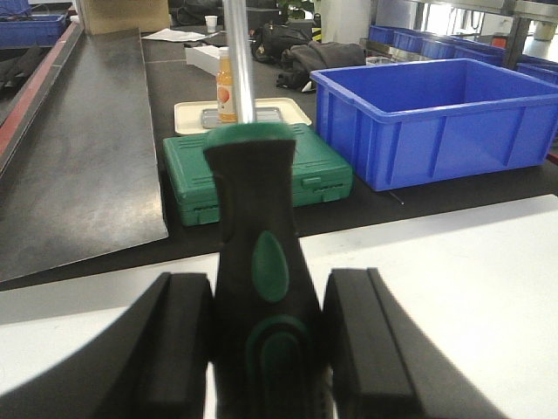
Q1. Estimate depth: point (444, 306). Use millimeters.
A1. 658 mm.

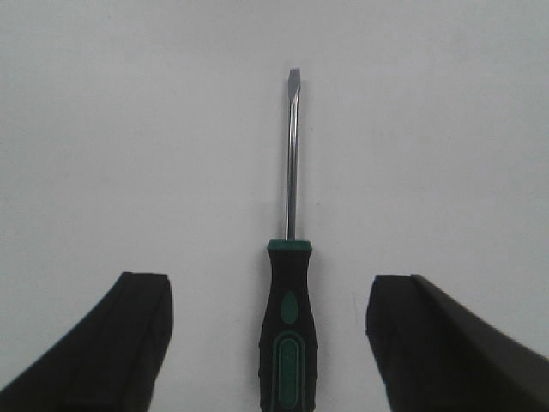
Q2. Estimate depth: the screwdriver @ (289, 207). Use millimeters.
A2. 252 mm.

